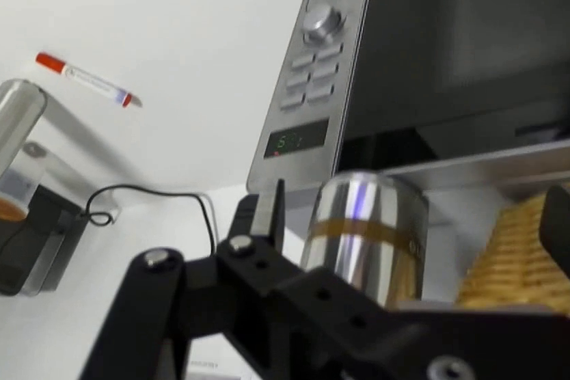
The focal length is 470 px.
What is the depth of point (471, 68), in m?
0.29
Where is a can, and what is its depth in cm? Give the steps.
Position in the image: (365, 228)
Edges: (310, 223), (425, 250)
Span in the image = sqrt((425 - 310)^2 + (250 - 223)^2) = 118 px
True span ≈ 6.8 cm
Distance = focal length * true span / span in the image = 470 * 6.8 / 118 = 27.1 cm
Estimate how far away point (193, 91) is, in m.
0.68
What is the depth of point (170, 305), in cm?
9.6
